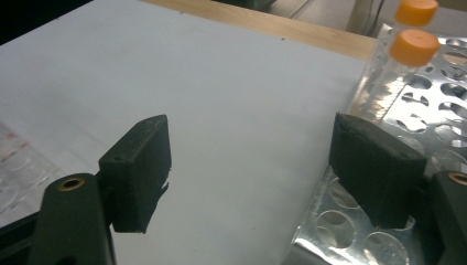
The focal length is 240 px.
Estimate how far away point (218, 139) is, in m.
0.252
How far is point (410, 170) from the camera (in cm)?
6.9
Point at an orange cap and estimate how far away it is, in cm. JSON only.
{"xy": [415, 45], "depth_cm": 12.3}
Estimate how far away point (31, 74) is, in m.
0.340
